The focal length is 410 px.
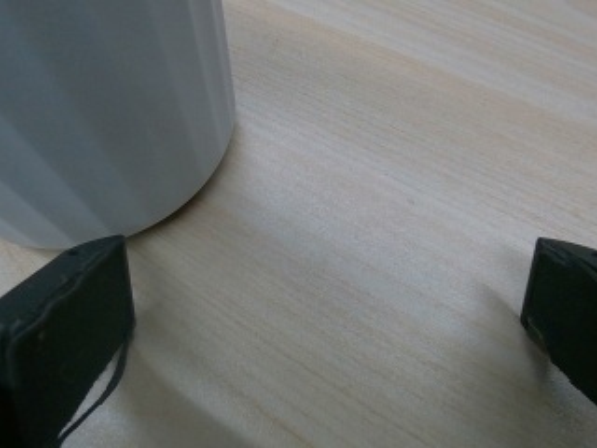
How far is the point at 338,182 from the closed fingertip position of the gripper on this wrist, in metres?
0.019

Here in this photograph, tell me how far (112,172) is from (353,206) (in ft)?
0.201

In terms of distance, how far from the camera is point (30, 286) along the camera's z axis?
61mm

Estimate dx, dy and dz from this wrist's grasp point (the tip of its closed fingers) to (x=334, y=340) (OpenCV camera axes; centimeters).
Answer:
(0.2, 2.1, -1.7)

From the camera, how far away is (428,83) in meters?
0.133

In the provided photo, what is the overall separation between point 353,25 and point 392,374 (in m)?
0.118

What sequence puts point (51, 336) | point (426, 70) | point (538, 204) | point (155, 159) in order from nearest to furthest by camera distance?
point (51, 336)
point (155, 159)
point (538, 204)
point (426, 70)

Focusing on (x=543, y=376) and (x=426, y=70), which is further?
(x=426, y=70)

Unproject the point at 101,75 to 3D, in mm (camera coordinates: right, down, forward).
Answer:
(-31, -23, 63)

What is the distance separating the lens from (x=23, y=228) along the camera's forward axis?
8.5cm

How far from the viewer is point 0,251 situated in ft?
0.337

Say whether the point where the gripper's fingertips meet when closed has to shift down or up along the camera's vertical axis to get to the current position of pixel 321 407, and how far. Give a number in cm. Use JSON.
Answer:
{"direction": "down", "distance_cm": 3.4}

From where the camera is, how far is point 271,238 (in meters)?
0.107

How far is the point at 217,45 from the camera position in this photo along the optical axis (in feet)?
0.293

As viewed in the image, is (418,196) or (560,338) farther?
(418,196)

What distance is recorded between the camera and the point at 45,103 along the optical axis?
0.060 meters

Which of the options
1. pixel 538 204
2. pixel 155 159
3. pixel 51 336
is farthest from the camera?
pixel 538 204

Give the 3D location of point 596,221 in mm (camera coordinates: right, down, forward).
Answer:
(81, -1, 111)

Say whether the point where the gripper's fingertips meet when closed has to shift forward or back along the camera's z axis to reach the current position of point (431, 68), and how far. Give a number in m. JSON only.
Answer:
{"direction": "forward", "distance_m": 0.023}

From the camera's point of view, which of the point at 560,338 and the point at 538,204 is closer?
the point at 560,338

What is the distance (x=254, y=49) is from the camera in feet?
0.455

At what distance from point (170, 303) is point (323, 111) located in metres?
0.073

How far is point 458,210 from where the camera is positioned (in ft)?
0.367

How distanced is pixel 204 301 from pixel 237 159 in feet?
0.140

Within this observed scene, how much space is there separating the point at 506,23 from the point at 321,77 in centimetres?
7.3

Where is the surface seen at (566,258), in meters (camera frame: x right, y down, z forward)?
(0.048, 0.006, 0.074)

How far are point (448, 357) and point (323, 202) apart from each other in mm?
49
